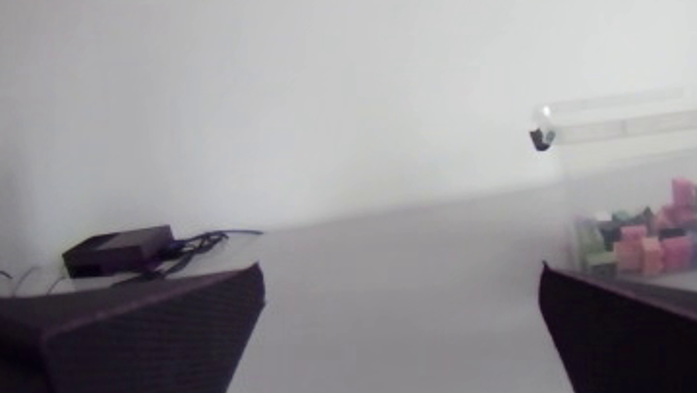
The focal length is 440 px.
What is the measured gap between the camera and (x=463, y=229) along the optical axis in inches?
25.74

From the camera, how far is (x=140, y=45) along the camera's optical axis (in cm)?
79.9

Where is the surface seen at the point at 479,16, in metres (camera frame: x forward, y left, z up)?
(0.701, -0.226, 0.317)

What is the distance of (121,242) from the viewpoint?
0.783 metres

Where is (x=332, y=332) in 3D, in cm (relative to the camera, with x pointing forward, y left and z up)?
(46.0, 2.0, -14.7)

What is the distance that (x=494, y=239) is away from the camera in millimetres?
594

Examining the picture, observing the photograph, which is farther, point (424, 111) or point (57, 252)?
point (57, 252)

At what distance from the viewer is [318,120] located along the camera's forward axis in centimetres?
79.5

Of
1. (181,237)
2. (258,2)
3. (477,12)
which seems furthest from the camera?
(181,237)

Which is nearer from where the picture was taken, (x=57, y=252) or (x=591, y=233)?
(x=591, y=233)

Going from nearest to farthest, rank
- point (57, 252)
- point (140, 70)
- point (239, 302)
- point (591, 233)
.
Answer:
1. point (239, 302)
2. point (591, 233)
3. point (140, 70)
4. point (57, 252)

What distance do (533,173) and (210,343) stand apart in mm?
783

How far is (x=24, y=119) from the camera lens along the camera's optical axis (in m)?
0.891

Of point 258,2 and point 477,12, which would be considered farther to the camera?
point 258,2

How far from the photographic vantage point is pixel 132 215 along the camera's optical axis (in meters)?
0.909

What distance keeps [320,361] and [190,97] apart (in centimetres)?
60.6

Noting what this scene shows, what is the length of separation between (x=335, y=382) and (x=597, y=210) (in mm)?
291

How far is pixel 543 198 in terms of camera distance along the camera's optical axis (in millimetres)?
699

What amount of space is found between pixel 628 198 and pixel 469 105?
0.434m

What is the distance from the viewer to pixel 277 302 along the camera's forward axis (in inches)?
21.94

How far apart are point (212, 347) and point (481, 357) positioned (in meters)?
0.331

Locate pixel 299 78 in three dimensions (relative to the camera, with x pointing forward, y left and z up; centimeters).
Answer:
(77.7, 9.3, 21.3)

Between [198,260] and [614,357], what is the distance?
0.787m
